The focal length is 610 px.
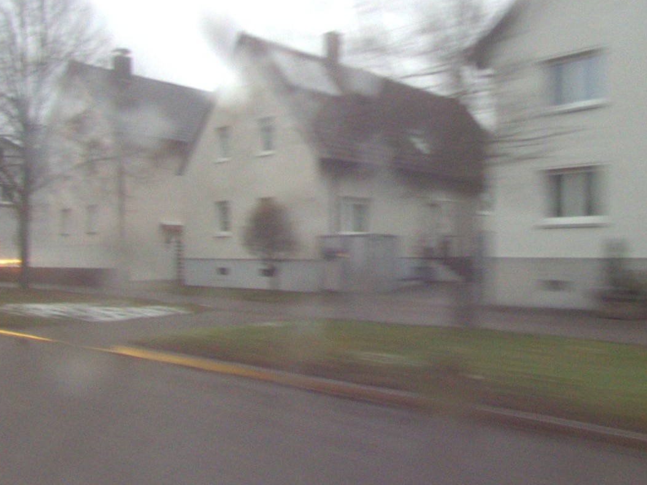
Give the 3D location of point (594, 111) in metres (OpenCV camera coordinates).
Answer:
(6.27, -2.95, 13.92)

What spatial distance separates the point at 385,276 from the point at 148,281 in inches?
406

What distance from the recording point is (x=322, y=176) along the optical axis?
20643 mm

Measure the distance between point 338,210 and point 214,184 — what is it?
5708 millimetres

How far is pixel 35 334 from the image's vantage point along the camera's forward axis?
11952 mm

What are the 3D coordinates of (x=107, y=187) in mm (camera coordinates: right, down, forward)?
(-9987, -2456, 28712)

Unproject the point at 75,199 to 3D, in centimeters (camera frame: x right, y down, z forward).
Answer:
(-1250, -212, 3137)

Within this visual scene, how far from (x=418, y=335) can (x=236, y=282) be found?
593 inches

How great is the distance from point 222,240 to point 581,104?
14.2 meters

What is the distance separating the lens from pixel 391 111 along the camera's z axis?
9.02m

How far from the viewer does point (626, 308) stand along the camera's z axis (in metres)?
12.1

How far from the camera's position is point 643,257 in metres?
13.1

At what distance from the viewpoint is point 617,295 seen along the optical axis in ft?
40.3

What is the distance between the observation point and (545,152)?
1482 centimetres

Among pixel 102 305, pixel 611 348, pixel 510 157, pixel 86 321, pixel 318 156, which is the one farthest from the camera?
pixel 318 156

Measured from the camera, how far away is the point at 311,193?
20644 millimetres

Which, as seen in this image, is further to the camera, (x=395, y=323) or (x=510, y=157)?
(x=395, y=323)

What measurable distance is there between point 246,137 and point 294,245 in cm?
583

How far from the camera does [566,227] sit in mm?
14442

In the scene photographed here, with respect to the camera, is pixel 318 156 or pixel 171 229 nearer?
pixel 318 156

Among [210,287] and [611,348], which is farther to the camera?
[210,287]

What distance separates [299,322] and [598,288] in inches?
277

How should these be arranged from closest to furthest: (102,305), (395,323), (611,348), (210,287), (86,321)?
(611,348)
(395,323)
(86,321)
(102,305)
(210,287)
